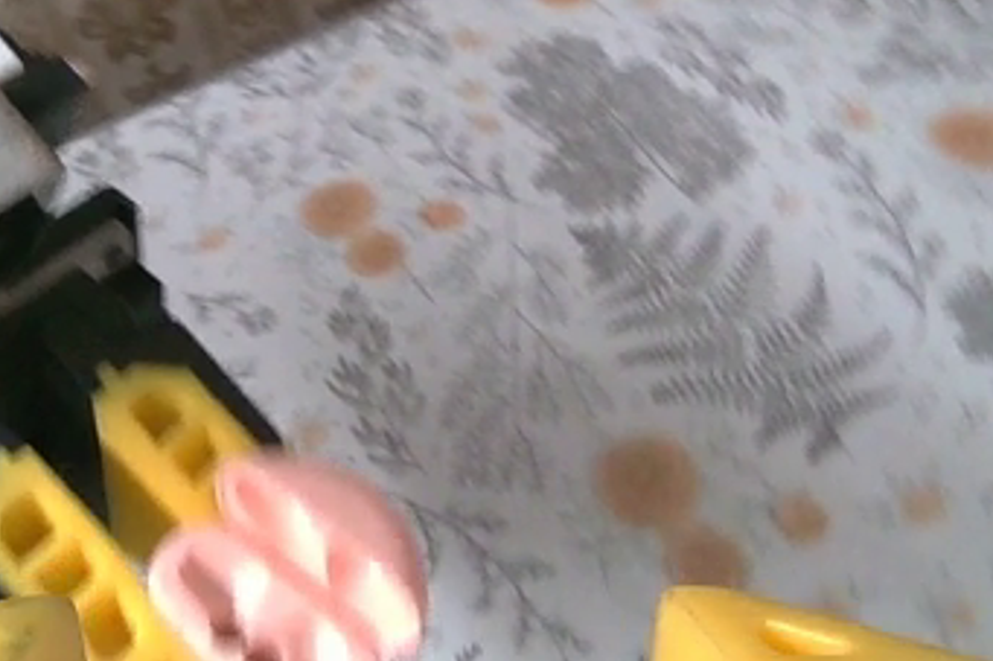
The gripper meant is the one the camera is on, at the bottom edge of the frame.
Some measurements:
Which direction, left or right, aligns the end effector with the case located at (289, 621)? left
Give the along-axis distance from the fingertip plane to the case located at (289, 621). 83 mm
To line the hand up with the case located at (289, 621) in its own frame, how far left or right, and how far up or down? 12 mm to the left, 80 mm down
